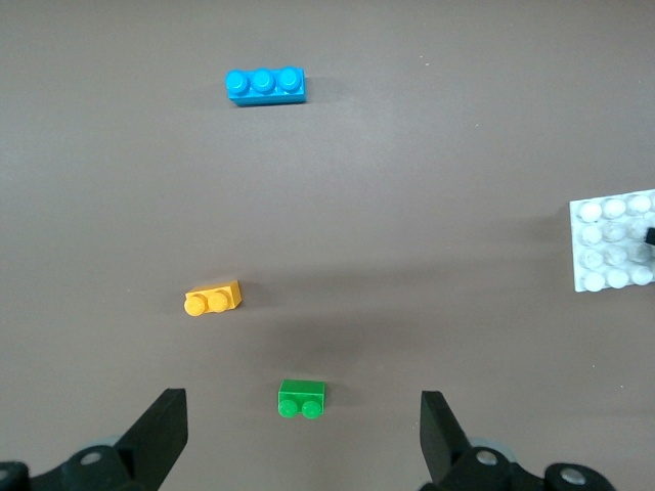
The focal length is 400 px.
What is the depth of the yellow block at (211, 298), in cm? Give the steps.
Real size: about 7.2 cm
Edge pixels: (184, 303), (240, 294)
Apparent size = sqrt((240 - 184)^2 + (303 - 294)^2) = 57 px
Depth = focal length * real size / apparent size = 400 * 7.2 / 57 = 50.5 cm
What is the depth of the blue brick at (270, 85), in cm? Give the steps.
Real size: about 9.4 cm
Edge pixels: (226, 88), (304, 84)
Apparent size = sqrt((304 - 226)^2 + (88 - 84)^2) = 78 px
Depth = focal length * real size / apparent size = 400 * 9.4 / 78 = 48.2 cm
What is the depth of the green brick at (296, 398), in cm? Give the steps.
Real size: about 6.1 cm
Edge pixels: (278, 398), (323, 400)
Apparent size = sqrt((323 - 278)^2 + (400 - 398)^2) = 45 px
Depth = focal length * real size / apparent size = 400 * 6.1 / 45 = 54.2 cm
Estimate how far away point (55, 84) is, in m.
0.525
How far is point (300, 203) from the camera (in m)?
0.542
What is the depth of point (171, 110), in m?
0.527
